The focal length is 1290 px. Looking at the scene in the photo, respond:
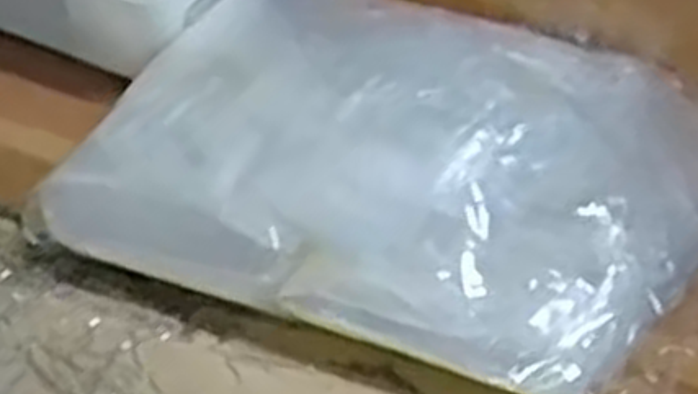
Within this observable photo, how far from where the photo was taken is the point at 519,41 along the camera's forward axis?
1.992ft

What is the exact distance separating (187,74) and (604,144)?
191mm

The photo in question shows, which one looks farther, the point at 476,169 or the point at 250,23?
the point at 250,23

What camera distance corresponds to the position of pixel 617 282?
505mm

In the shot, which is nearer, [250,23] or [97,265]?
[97,265]

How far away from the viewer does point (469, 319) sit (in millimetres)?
506

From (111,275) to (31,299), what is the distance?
0.035 metres

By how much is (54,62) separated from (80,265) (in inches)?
5.60

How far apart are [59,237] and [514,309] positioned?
197mm

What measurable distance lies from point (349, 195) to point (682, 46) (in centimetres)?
19.4

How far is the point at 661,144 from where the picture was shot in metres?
0.575

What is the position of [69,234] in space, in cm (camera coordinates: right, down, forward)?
(-11.9, 1.6, 55.4)

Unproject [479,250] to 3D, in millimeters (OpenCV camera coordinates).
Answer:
(52, 21, 516)

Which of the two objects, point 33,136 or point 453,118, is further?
point 33,136

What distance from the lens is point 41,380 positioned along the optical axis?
0.525 meters

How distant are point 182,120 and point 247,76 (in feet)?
0.119

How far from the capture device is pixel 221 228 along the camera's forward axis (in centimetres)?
53.7

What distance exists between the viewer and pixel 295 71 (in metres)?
0.583

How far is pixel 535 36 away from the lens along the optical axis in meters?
0.613

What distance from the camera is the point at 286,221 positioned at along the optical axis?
1.751 ft

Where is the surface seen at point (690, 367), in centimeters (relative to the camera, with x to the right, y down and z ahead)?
(14.0, 7.0, 53.1)
